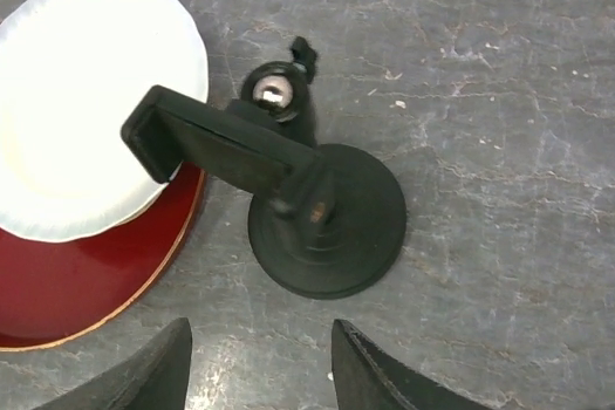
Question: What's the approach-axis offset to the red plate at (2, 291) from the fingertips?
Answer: 15.2 centimeters

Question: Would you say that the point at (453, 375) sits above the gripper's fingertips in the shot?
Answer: No

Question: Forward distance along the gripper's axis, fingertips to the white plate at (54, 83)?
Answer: 26.9 centimeters

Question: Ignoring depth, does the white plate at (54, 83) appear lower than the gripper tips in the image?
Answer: No

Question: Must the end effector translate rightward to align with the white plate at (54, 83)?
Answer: No

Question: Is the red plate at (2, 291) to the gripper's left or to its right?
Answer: Left

